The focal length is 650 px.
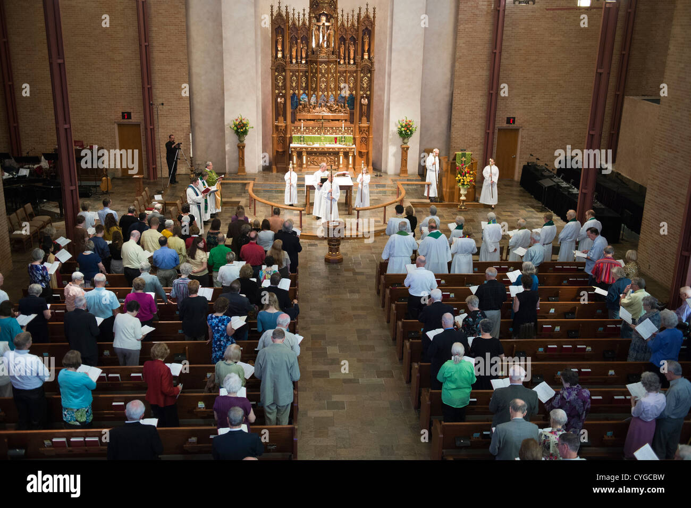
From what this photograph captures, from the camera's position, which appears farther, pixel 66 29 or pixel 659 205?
pixel 66 29

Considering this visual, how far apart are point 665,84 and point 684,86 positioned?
69 centimetres

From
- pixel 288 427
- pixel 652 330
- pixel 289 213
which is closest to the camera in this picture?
pixel 288 427

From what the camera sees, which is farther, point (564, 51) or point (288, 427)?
point (564, 51)

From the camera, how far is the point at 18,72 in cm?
2039

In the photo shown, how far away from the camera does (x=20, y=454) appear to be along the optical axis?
673 centimetres

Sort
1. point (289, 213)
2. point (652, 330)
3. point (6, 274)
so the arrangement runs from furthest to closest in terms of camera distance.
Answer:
point (289, 213) > point (6, 274) > point (652, 330)

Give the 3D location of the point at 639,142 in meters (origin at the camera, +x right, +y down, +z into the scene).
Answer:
(9.06, -3.42, 20.02)

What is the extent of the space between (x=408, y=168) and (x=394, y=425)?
1443cm

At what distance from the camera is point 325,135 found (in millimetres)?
21969

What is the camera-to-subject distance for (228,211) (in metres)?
18.3

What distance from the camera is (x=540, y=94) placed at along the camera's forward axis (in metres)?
21.8

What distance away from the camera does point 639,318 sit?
8.78 m

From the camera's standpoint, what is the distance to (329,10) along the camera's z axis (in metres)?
21.0

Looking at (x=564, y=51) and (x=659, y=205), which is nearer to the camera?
(x=659, y=205)

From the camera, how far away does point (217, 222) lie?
11.2m

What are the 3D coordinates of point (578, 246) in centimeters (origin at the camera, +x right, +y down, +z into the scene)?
(491, -16, 1371)

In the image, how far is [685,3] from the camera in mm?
13648

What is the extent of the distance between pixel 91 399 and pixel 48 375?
0.61 meters

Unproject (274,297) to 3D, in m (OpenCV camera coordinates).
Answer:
(-0.90, 0.55, 8.23)

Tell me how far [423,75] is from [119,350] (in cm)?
1606

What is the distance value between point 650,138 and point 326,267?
11322 millimetres
